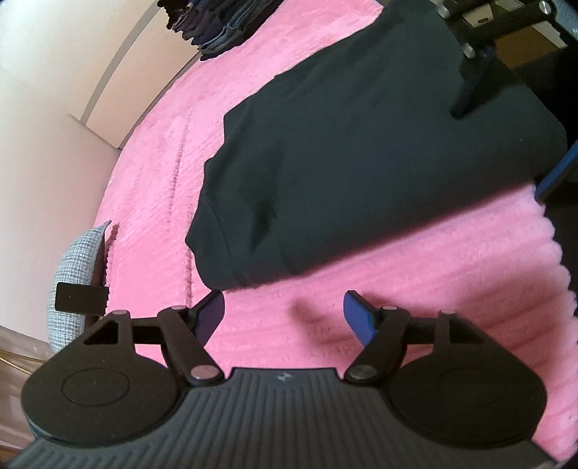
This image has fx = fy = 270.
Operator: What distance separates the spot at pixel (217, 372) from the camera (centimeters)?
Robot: Depth: 6.3 cm.
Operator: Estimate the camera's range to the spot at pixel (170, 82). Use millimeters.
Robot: I'd say 1039 mm.
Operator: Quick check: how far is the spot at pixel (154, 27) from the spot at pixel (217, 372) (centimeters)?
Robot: My estimate is 130.2 cm.
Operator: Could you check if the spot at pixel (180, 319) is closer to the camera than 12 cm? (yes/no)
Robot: Yes
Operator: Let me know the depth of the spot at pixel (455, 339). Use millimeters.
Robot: That's 78 mm.
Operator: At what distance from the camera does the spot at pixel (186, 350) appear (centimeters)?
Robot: It's roughly 7.2 cm from the lens.
